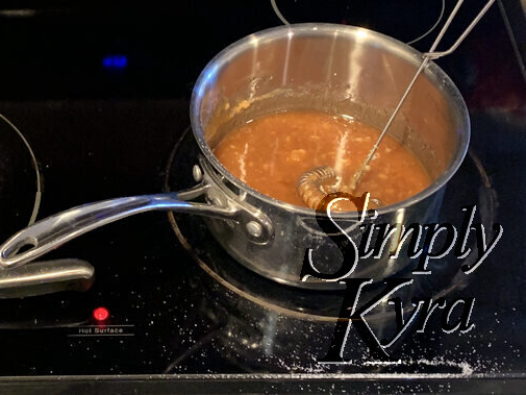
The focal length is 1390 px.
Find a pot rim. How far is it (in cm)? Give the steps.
Pixel: (348, 31)
Edges: (194, 88), (469, 123)
Apparent size = √((469 − 194)² + (123 − 88)²) = 277 px
Actual size ≈ 18.9 cm
Depth = focal length × actual size / apparent size = 1390 × 18.9 / 277 = 94.8 cm
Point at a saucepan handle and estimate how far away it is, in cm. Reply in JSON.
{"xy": [120, 211], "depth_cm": 89.9}
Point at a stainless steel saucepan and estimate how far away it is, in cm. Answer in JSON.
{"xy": [286, 87], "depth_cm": 100.1}
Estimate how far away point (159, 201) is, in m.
0.902
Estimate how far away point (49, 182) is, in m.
0.985
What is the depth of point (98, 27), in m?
1.072
